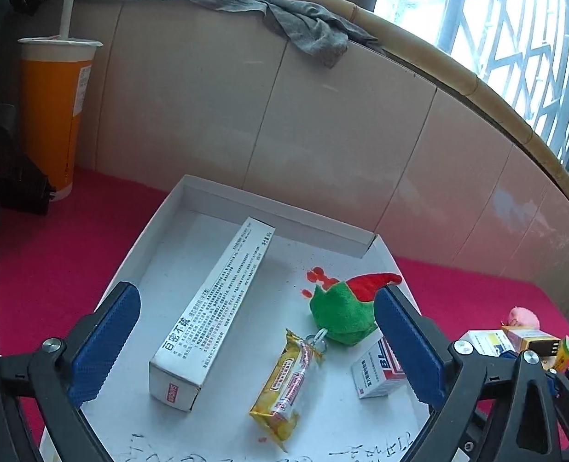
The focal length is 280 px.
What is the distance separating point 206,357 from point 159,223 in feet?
0.481

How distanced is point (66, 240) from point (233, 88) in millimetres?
230

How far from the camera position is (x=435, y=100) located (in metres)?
0.300

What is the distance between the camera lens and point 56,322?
142 mm

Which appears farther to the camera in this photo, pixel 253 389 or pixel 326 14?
pixel 326 14

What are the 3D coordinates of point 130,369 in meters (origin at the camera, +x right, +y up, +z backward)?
(-0.094, -0.090, -0.145)

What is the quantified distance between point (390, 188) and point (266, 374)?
281mm

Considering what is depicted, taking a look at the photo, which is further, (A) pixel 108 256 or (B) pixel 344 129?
(B) pixel 344 129

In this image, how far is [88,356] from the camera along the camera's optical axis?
6.1 cm

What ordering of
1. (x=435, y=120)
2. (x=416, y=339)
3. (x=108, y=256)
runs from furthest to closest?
1. (x=435, y=120)
2. (x=108, y=256)
3. (x=416, y=339)

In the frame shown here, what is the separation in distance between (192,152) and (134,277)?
17.4 cm

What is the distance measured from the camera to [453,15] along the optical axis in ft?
1.181

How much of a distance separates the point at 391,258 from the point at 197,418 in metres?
0.260

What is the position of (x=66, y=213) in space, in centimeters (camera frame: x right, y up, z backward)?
(-21.9, 1.4, -22.6)

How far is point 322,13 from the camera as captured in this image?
238 mm

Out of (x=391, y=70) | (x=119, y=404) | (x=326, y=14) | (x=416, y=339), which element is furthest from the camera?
(x=391, y=70)

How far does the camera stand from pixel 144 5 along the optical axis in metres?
0.206

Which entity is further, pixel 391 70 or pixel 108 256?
pixel 391 70

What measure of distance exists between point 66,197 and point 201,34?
0.232m

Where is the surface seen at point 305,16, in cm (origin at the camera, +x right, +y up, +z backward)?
(2.9, 22.5, -23.8)

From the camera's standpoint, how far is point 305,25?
24.2 centimetres

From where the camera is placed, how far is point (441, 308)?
0.337 metres

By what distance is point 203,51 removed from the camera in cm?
24.8
